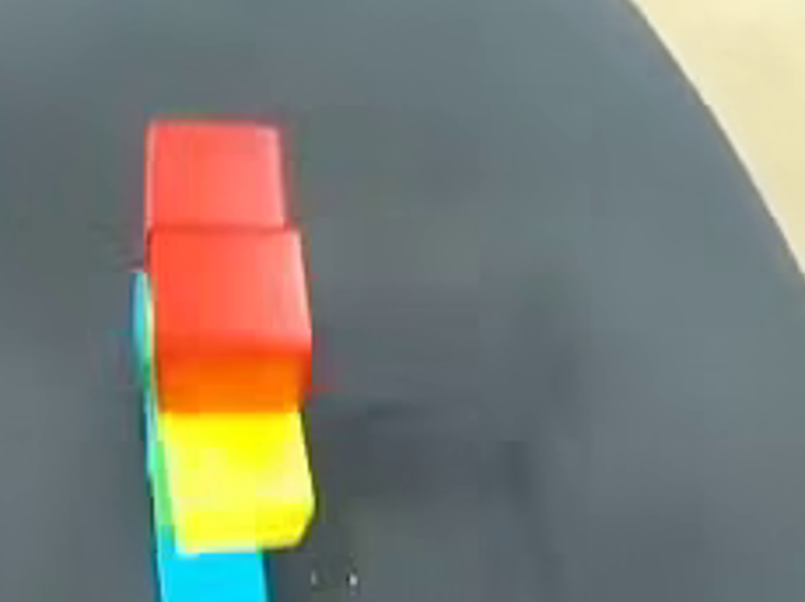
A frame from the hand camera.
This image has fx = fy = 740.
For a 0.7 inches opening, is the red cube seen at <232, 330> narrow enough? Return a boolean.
False
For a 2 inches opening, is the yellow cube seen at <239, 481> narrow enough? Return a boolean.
True
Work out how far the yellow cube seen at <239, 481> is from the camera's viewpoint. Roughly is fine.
Approx. 6 inches.
